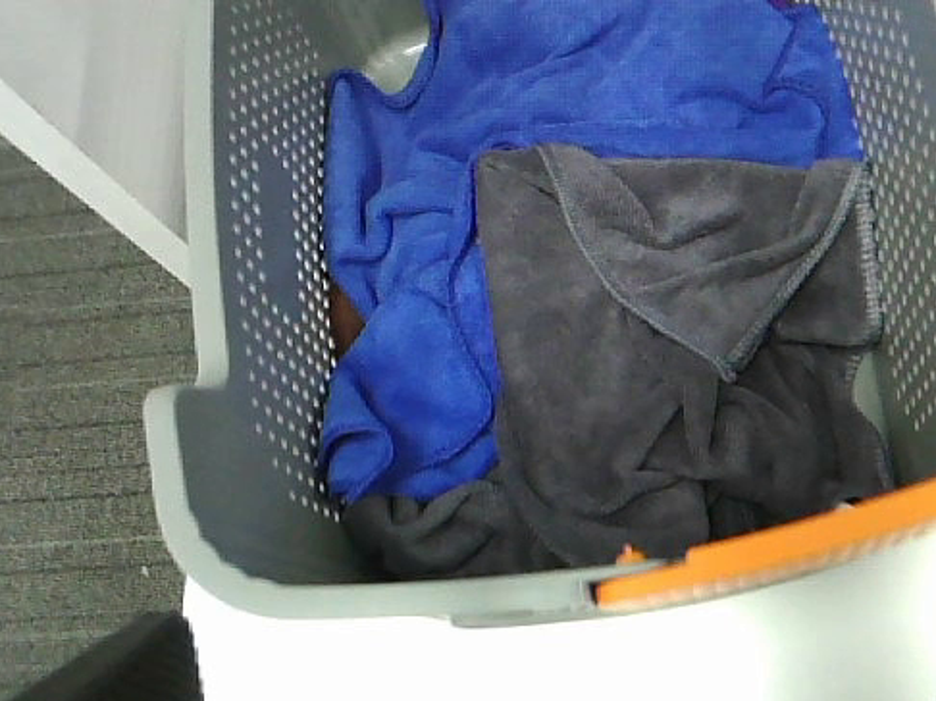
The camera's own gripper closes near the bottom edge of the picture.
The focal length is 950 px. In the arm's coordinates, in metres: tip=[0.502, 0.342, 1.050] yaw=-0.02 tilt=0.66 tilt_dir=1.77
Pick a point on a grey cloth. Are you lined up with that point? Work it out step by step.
Grey cloth: pixel (686, 328)
Where the gripper would land, going straight down: (667, 686)
Error right in the picture: about 0.013 m
Error up in the picture: about 0.146 m
Picture right, in the arm's axes = (cos(yaw), sin(yaw)) = (cos(-0.02), sin(-0.02)) = (1.000, -0.020)
Picture up, in the arm's axes = (-sin(yaw), cos(yaw)) = (0.020, 1.000)
Move = error right * picture right + error up * picture up = 0.013 * (1.000, -0.020) + 0.146 * (0.020, 1.000) = (0.016, 0.146) m
Target = tip + move = (0.502, 0.342) + (0.016, 0.146) = (0.518, 0.488) m
Length of the move = sqrt(0.016^2 + 0.146^2) = 0.147 m
Lined up (within 0.02 m)? 0.147 >= 0.02, so no
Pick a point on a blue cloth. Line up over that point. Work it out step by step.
Blue cloth: pixel (532, 114)
Where the gripper would land, going straight down: (667, 686)
Error right in the picture: about -0.056 m
Error up in the picture: about 0.260 m
Picture right, in the arm's axes = (cos(yaw), sin(yaw)) = (cos(-0.02), sin(-0.02)) = (1.000, -0.020)
Picture up, in the arm's axes = (-sin(yaw), cos(yaw)) = (0.020, 1.000)
Move = error right * picture right + error up * picture up = -0.056 * (1.000, -0.020) + 0.260 * (0.020, 1.000) = (-0.051, 0.261) m
Target = tip + move = (0.502, 0.342) + (-0.051, 0.261) = (0.451, 0.603) m
Length of the move = sqrt((-0.051)^2 + 0.261^2) = 0.266 m
Lined up to begin with (within 0.02 m)? 0.266 >= 0.02, so no
